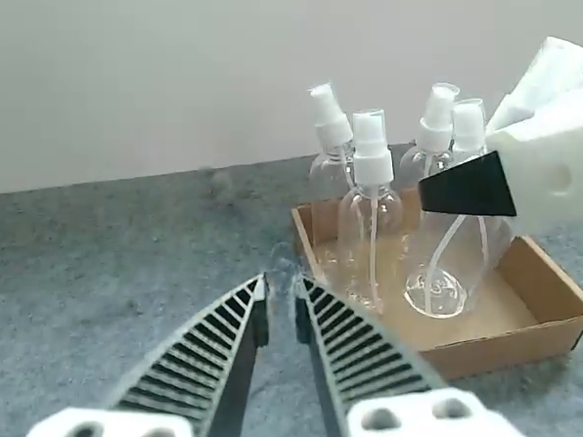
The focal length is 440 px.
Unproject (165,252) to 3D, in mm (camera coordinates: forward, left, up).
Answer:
(387, 110, -30)

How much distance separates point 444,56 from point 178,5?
0.27 metres

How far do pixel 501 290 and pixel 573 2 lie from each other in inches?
12.76

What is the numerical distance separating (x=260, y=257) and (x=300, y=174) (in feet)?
0.45

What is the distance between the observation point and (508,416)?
0.822 feet

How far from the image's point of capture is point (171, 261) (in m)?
0.38

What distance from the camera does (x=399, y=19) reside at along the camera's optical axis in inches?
17.03

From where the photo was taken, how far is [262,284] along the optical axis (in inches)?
4.97

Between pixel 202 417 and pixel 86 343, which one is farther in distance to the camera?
pixel 86 343

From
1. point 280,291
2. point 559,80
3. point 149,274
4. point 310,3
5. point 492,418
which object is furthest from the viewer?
point 310,3

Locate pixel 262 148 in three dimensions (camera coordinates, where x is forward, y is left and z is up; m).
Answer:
(0.495, 0.032, 0.079)

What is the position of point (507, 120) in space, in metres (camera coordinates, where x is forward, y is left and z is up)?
(0.180, -0.088, 0.040)

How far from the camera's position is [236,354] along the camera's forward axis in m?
0.10

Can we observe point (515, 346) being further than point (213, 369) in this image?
Yes

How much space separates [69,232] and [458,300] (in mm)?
346

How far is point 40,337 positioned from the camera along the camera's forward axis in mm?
319

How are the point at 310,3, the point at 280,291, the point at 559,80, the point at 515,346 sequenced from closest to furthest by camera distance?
the point at 559,80 → the point at 515,346 → the point at 280,291 → the point at 310,3

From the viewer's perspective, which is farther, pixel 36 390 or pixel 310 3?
pixel 310 3

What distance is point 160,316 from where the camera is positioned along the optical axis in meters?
0.33

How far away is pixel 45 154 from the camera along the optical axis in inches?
18.32

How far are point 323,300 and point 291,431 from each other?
170mm

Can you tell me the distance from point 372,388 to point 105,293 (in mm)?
313

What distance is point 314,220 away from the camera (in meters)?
0.36
